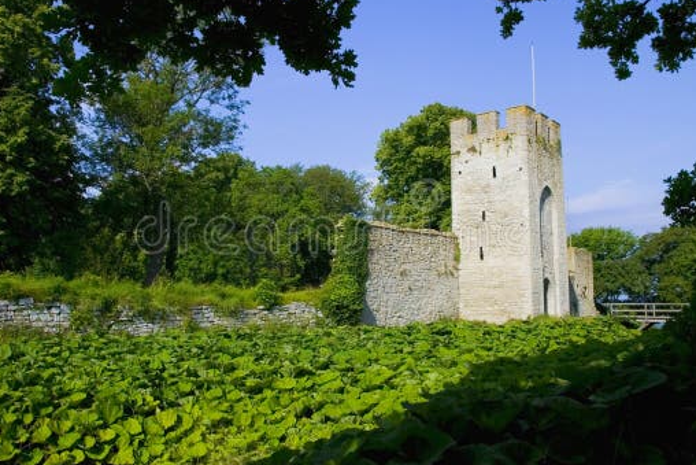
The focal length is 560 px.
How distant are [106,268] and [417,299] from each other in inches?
485

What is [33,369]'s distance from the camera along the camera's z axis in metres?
6.74

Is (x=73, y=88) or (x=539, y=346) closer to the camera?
(x=73, y=88)

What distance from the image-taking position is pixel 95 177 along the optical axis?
2114 centimetres

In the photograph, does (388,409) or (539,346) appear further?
(539,346)

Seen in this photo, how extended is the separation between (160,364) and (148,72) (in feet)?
60.4

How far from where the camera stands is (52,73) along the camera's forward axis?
59.9 ft

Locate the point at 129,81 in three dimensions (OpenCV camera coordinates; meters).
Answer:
(-8.59, -5.93, 21.57)

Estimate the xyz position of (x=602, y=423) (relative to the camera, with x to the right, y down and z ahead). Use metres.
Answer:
(1.06, 0.79, 2.35)

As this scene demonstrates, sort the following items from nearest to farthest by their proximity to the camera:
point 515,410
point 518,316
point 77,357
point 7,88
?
point 515,410
point 77,357
point 7,88
point 518,316

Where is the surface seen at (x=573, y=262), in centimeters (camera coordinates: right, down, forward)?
(1085, 144, 2696)

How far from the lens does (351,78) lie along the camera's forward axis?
3539 millimetres

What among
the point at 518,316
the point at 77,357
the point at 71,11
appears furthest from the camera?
the point at 518,316

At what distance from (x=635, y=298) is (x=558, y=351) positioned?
47.9 metres

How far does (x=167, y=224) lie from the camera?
2305cm

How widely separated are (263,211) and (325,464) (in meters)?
33.3

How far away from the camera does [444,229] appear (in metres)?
30.7

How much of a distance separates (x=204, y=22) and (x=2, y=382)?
15.8ft

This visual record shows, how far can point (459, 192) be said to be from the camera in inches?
900

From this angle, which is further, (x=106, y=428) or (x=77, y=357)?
(x=77, y=357)

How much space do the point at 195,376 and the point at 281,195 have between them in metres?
30.4

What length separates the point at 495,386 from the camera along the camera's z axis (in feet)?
10.6

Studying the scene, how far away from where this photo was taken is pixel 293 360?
25.4 feet
